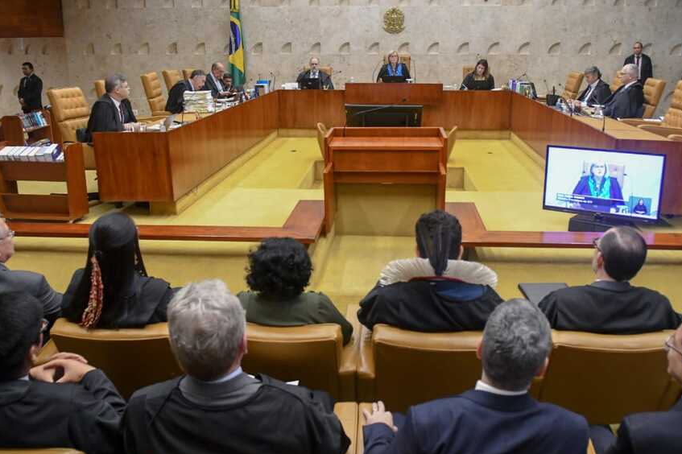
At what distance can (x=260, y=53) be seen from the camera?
11.5 m

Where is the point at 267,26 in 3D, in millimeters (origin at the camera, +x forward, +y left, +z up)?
(11367, 1324, 3621)

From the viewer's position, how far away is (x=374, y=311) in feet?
7.48

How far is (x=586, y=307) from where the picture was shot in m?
2.21

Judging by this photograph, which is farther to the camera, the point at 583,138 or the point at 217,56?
the point at 217,56

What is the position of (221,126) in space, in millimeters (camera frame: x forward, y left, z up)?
(6766, 1274, 1074)

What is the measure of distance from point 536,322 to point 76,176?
14.8 feet

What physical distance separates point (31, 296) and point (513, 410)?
1244 mm

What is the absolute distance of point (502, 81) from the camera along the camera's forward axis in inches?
440

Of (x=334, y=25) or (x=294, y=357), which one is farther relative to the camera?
(x=334, y=25)

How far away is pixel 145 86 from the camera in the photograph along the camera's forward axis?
8969 millimetres

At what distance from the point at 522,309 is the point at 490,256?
2863mm

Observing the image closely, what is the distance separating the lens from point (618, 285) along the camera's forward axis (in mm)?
2227

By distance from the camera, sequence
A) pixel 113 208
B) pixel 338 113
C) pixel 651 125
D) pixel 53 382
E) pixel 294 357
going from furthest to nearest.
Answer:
pixel 338 113 > pixel 651 125 > pixel 113 208 > pixel 294 357 > pixel 53 382

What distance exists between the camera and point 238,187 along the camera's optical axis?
652 centimetres

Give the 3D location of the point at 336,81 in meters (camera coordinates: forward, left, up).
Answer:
(11.48, 0.07, 2.66)

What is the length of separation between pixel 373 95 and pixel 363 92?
0.46 ft

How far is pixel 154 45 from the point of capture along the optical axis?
11.7 meters

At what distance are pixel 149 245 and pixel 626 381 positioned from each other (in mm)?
3476

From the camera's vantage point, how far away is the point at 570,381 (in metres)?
2.09

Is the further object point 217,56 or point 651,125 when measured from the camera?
point 217,56

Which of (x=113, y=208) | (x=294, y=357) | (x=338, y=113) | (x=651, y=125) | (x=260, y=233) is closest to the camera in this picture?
(x=294, y=357)

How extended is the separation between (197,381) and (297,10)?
34.8 feet
